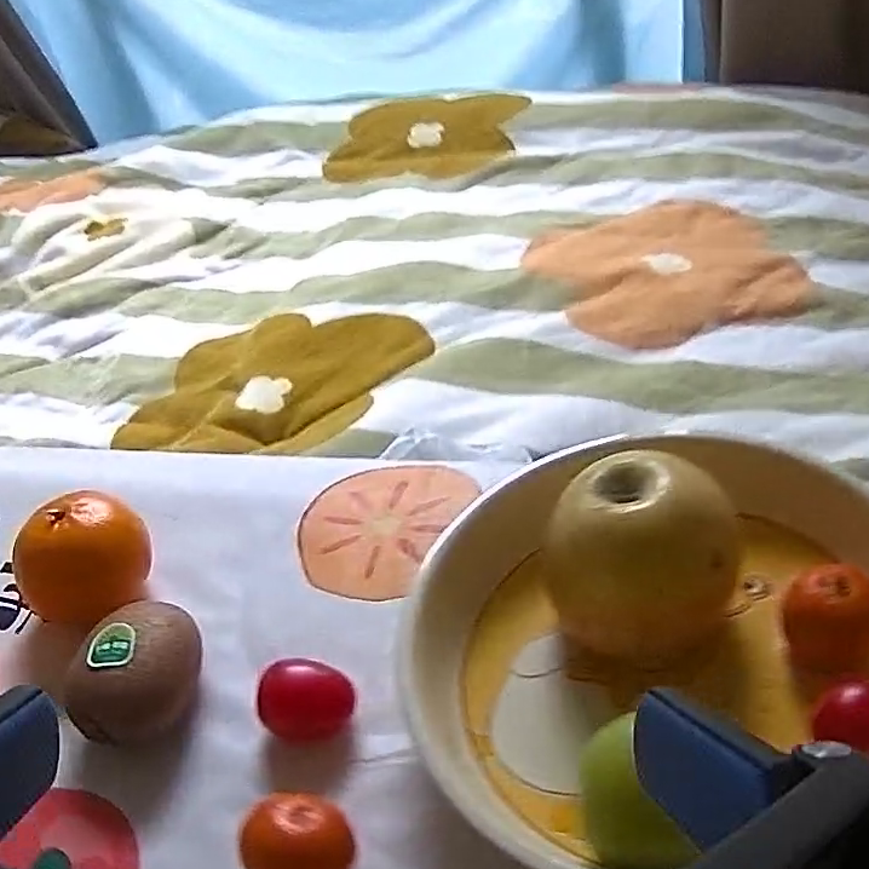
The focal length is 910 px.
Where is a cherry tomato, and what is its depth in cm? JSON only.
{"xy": [306, 698], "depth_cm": 31.0}
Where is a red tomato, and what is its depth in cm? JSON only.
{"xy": [861, 719], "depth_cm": 24.1}
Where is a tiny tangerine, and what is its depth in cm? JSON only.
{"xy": [297, 846], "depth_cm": 26.0}
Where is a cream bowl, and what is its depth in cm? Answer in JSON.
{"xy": [435, 585], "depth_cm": 32.0}
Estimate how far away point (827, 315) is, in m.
0.736
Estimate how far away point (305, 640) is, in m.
0.356
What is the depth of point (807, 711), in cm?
27.5
